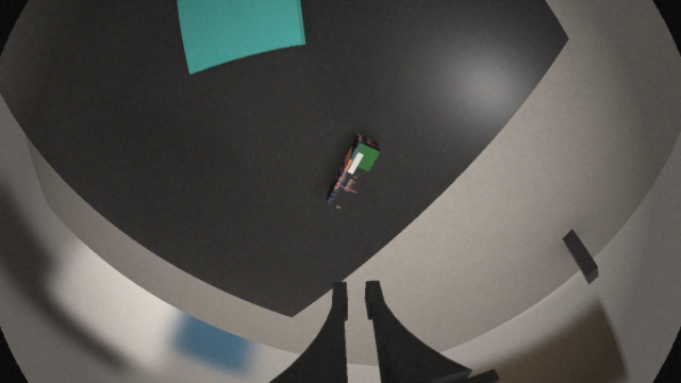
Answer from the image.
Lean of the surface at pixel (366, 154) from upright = 90 deg
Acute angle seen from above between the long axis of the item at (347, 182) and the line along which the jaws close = 66 deg
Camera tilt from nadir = 36 deg
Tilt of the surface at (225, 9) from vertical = 90 deg
